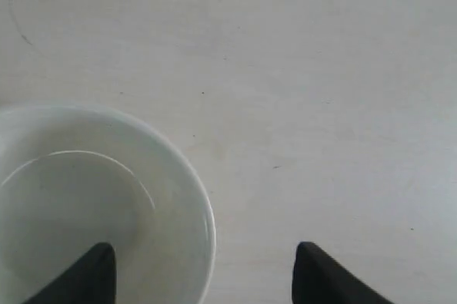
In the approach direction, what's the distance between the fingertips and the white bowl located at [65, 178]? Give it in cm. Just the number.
8.9

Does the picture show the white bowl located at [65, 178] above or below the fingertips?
above

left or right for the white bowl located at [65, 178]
left

